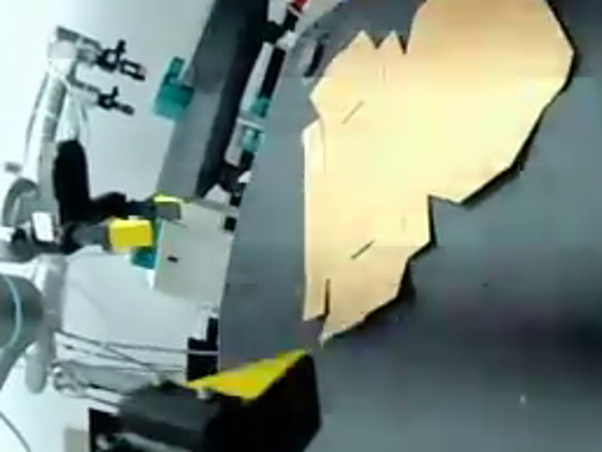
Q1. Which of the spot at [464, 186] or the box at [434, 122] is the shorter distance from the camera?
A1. the spot at [464, 186]

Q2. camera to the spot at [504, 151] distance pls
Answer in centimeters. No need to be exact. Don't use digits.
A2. thirty-five centimetres

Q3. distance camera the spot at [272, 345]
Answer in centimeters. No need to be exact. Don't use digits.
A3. sixty-seven centimetres

